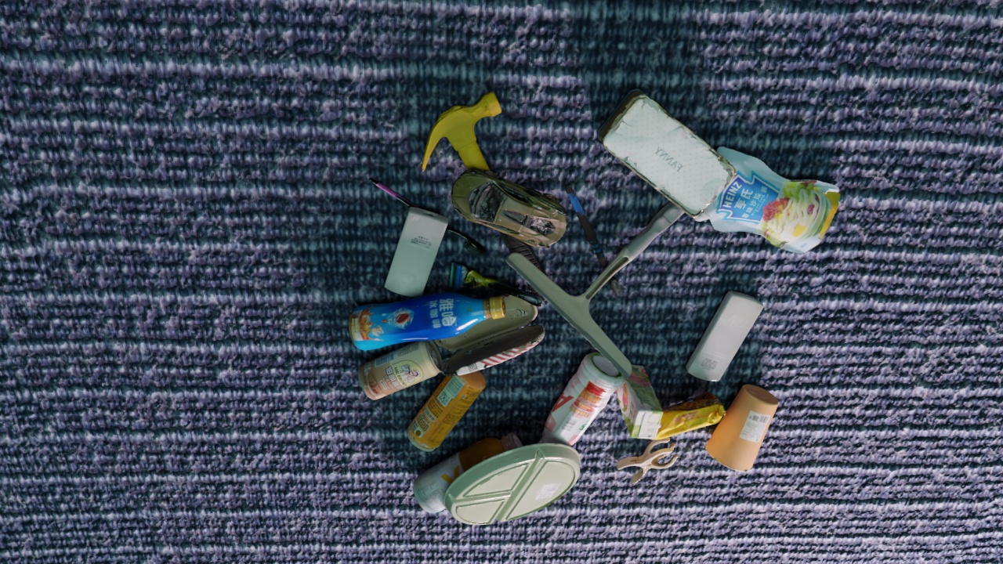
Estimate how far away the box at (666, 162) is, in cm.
92.5
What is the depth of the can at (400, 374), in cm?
106.7
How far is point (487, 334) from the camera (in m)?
0.999
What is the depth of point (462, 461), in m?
1.121
